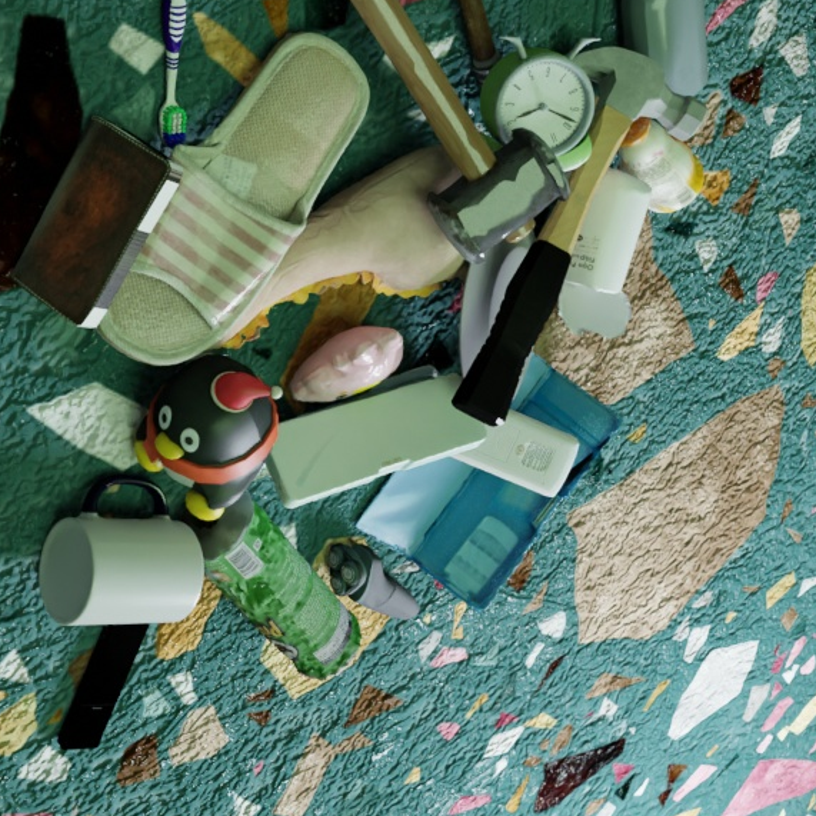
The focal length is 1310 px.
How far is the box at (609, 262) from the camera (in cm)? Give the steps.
Endpoints: (620, 170), (589, 333)
Real span ≈ 14.6 cm
Span in the image = √((620 - 589)² + (333 - 170)²) = 166 px
Depth = focal length × real span / span in the image = 1310 × 14.6 / 166 = 115.2 cm
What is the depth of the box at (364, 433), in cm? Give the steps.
Endpoints: (277, 489), (479, 421)
Real span ≈ 17.7 cm
Span in the image = √((479 - 277)² + (489 - 421)²) = 213 px
Depth = focal length × real span / span in the image = 1310 × 17.7 / 213 = 108.9 cm
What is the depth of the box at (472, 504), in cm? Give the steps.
Endpoints: (560, 373), (420, 567)
Real span ≈ 22.4 cm
Span in the image = √((560 - 420)² + (567 - 373)²) = 239 px
Depth = focal length × real span / span in the image = 1310 × 22.4 / 239 = 122.8 cm
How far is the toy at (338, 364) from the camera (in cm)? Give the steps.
Endpoints: (287, 389), (403, 340)
Real span ≈ 10.1 cm
Span in the image = √((403 - 287)² + (389 - 340)²) = 126 px
Depth = focal length × real span / span in the image = 1310 × 10.1 / 126 = 105.0 cm
